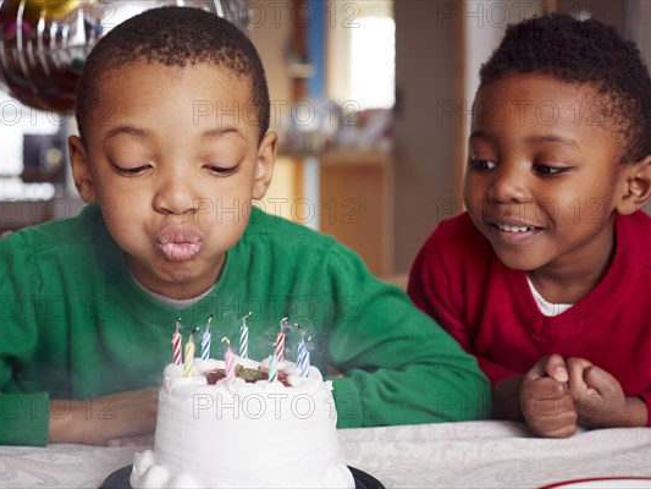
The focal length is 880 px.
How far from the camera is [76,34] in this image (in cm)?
129

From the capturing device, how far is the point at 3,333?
3.41 feet

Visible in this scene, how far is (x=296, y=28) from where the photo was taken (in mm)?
5881

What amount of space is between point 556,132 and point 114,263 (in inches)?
22.4

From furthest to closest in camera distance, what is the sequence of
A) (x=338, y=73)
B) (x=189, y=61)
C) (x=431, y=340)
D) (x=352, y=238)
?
(x=338, y=73) > (x=352, y=238) > (x=431, y=340) > (x=189, y=61)

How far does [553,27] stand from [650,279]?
35 centimetres

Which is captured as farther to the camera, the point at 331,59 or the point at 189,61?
the point at 331,59

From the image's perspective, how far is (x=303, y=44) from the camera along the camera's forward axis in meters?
5.87

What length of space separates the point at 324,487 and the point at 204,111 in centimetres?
43

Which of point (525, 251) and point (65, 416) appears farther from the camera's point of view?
point (525, 251)

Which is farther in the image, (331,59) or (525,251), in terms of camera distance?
(331,59)

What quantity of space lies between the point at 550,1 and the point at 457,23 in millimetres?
1235

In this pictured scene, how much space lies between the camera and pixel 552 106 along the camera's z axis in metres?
1.07

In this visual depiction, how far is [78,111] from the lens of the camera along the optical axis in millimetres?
1019

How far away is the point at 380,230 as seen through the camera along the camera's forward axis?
4.00m

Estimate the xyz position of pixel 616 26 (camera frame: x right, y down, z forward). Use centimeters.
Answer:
(44, -33, 133)

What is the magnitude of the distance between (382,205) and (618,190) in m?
3.09

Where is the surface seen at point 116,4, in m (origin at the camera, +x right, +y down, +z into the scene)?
(-0.30, -0.35, 1.27)

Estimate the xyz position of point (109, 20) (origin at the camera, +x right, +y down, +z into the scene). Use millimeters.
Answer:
(-312, -324, 1266)

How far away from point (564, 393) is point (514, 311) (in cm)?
23

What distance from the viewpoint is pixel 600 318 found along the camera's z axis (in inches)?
46.3

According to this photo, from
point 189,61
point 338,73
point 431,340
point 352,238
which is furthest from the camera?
point 338,73

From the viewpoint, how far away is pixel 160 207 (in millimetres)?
897
